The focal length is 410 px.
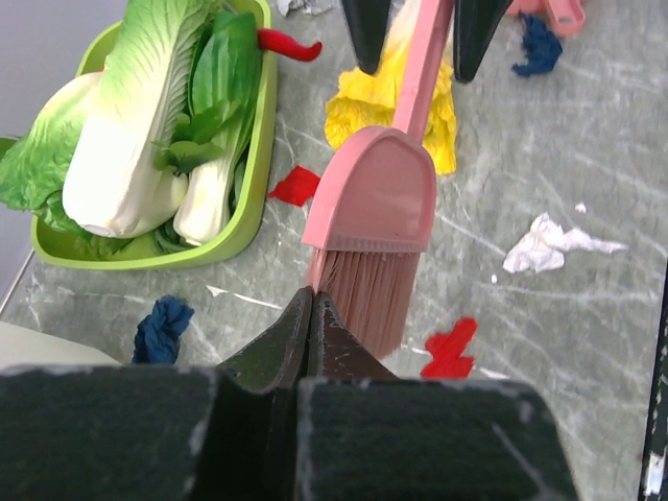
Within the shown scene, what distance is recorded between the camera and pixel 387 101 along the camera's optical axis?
0.357 m

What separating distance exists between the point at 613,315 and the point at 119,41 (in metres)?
0.517

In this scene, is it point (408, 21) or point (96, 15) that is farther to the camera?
point (96, 15)

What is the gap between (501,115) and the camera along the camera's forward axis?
437 millimetres

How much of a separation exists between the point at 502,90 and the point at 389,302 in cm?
35.5

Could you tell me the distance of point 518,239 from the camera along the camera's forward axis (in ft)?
1.280

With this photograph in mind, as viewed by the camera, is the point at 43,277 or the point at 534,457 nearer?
the point at 534,457

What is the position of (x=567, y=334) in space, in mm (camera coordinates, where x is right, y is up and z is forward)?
(204, -71, 352)

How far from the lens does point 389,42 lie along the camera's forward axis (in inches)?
16.15

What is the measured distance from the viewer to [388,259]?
191 millimetres

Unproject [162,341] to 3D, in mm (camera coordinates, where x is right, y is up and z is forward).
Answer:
(-180, -94, 431)

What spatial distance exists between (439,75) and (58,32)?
20.18 inches

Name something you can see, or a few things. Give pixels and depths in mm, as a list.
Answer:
- pink brush (374, 198): 166 mm

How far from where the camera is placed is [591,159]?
396 mm

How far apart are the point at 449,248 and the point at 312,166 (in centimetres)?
18.7

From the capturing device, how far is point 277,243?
460mm

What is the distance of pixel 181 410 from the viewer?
1.26 inches

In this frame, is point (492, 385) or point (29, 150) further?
point (29, 150)
